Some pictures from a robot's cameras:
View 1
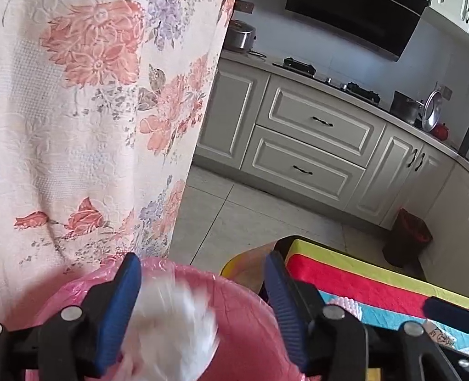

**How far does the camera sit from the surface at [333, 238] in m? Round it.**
1.68 metres

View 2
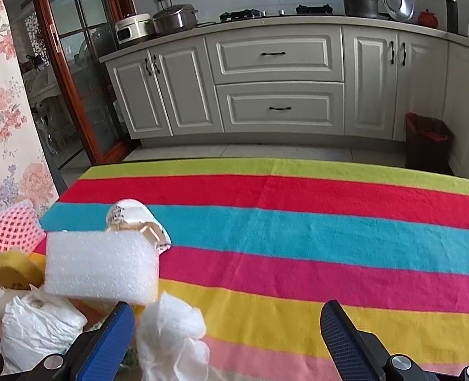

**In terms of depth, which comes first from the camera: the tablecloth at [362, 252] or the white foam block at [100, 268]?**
the white foam block

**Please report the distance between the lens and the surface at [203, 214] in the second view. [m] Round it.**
0.32 metres

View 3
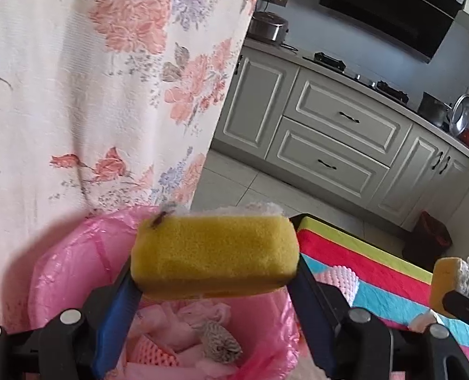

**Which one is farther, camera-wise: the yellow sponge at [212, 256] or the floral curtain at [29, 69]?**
the floral curtain

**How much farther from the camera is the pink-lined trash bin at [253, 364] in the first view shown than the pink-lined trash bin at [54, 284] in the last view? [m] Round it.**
0.05 metres

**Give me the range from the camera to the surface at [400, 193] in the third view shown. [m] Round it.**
1.62 metres

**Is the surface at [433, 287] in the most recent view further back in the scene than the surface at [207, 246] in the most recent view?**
yes

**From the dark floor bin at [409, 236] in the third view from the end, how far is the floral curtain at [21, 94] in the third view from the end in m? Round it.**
1.84 metres

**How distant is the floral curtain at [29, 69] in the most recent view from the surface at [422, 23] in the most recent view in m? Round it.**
2.12 metres

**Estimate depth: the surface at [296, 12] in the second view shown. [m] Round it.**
1.40 metres

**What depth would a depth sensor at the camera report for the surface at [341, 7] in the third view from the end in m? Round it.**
1.52 metres

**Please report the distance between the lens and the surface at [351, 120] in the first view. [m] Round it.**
1.51 metres

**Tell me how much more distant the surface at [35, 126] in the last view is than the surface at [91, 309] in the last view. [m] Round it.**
0.12 metres

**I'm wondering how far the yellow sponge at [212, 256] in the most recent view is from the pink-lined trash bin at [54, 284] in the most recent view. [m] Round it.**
0.21 metres

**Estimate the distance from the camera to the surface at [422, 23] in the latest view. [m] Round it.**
1.37 metres

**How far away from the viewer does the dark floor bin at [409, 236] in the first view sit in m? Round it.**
1.48 metres

